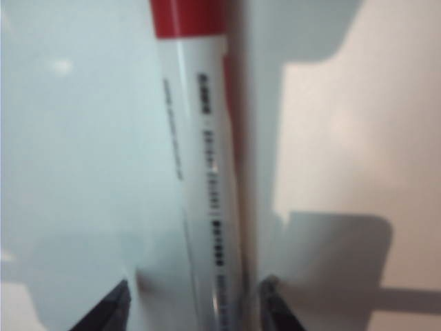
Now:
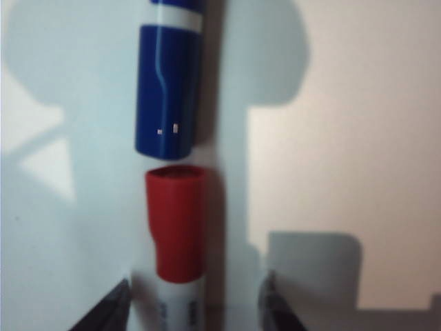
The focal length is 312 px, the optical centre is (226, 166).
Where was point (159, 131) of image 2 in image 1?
moved
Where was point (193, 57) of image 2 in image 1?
moved
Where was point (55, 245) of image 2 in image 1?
out of view
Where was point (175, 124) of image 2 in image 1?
moved
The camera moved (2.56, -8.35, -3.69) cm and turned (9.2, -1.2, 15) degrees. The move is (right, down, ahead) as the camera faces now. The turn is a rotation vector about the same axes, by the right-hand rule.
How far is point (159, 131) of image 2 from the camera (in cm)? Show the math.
Match in image 1: it moved, so can't triangulate
Depth ≈ 7.6 cm
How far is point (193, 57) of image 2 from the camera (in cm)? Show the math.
Match in image 1: it moved, so can't triangulate
Depth ≈ 7.2 cm
